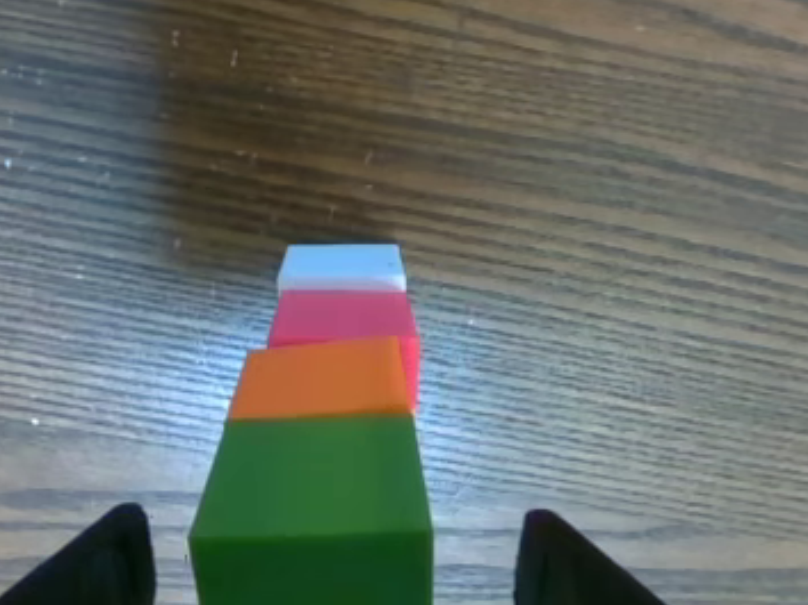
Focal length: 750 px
Input: A gripper starting at the camera moves straight at a fixed speed. Which of the green cube seen at (316, 549) or the pale blue cube seen at (343, 265) takes less time to reach?
Output: The green cube.
Input: If the red cube seen at (343, 318) were perfectly sharp in this shot, would any blur on the green cube seen at (316, 549) come from it being in front of the focus or behind the focus?
Output: In front of the focus.
